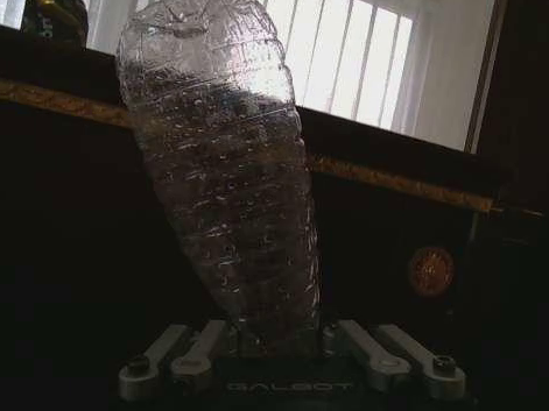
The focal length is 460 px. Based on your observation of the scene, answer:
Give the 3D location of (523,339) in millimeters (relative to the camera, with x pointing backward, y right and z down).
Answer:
(-1744, 940, 507)

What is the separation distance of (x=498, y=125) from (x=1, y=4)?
1983 mm

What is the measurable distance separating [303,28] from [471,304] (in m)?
1.489

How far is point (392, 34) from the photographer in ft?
8.105

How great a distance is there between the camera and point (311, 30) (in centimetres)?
229.6

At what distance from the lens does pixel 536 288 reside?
68.41 inches

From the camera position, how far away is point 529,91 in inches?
67.45

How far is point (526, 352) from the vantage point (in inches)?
68.80

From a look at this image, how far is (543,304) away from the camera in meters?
1.742

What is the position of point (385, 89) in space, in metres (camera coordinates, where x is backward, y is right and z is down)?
(-2.449, 0.585, -0.617)

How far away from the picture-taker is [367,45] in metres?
2.415

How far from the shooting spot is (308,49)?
2.293 meters

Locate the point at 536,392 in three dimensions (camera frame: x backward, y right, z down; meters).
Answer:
(-1.757, 0.997, 0.716)

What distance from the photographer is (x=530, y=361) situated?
1.756m

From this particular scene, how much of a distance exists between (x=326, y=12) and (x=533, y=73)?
1.043 m
